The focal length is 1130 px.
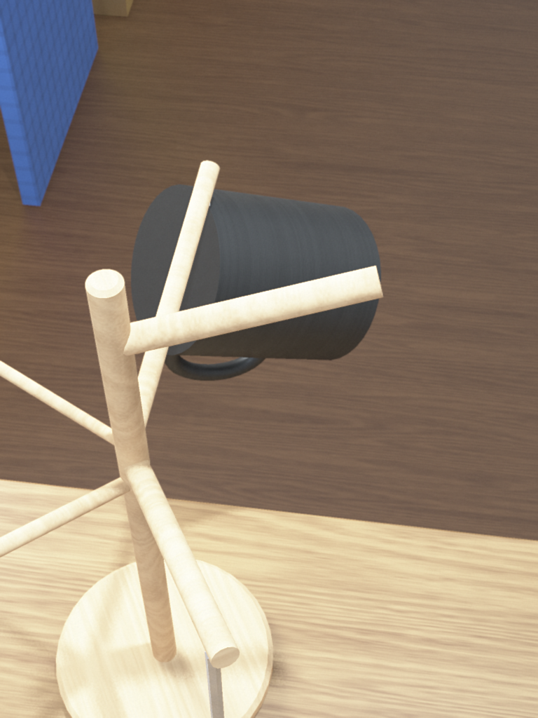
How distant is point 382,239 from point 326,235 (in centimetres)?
138.4

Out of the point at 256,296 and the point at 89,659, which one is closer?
the point at 256,296

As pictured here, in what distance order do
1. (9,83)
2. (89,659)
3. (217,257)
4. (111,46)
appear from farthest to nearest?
(111,46), (9,83), (89,659), (217,257)

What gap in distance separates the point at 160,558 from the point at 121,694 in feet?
0.409

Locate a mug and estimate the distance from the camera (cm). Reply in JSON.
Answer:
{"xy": [252, 263], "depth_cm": 56.7}

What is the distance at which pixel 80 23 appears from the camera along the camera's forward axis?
2.152 metres

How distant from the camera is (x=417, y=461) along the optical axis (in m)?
1.681

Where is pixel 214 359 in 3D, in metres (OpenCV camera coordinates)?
(-0.088, 0.001, 1.800)

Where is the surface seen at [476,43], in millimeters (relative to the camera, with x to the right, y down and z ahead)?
(426, -649, 2320)

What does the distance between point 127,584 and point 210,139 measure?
1.536 meters

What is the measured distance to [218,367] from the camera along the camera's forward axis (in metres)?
0.669

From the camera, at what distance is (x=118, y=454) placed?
1.632ft

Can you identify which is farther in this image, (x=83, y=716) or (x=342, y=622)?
(x=342, y=622)

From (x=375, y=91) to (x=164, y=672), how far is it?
173.5cm

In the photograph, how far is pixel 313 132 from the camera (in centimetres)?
214.5

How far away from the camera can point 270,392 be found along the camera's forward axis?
1760mm

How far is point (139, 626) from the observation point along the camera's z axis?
2.229 feet

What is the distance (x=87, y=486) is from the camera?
1651mm
